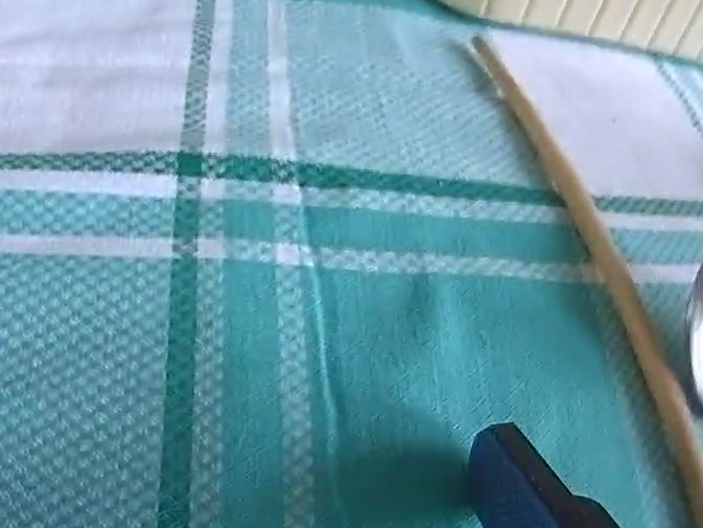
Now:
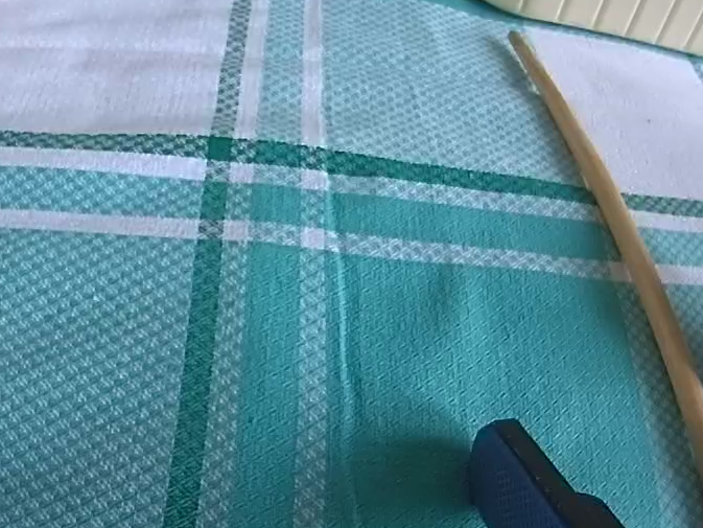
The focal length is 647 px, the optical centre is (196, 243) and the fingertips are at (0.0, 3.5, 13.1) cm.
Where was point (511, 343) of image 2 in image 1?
[488, 349]
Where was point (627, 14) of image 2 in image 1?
[589, 14]
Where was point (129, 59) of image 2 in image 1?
[93, 75]
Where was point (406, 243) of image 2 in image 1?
[380, 254]
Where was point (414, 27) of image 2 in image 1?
[377, 35]
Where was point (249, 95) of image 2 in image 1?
[215, 109]
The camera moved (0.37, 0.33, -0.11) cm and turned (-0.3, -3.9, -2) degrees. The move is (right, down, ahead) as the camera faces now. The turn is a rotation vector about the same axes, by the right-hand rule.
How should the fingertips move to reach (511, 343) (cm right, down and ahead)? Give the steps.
In image 1: (488, 349)
Lens distortion: too large to triangulate
Estimated depth ~ 12.2 cm
Right of the camera ~ 6.5 cm
Down from the camera ~ 2.1 cm
From the fingertips = (right, down, depth) - fingertips = (6.5, 2.1, 12.2) - (0.0, 3.5, 13.1) = (6.5, -1.4, -0.9) cm
Would closing now pinch that exact spot? no
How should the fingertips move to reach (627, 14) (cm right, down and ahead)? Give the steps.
In image 1: (589, 14)
Lens distortion: too large to triangulate
Estimated depth ~ 17.8 cm
Right of the camera ~ 15.0 cm
Down from the camera ~ -8.0 cm
From the fingertips = (right, down, depth) - fingertips = (15.0, -8.0, 17.8) - (0.0, 3.5, 13.1) = (15.0, -11.5, 4.7) cm
Would closing now pinch that exact spot? no
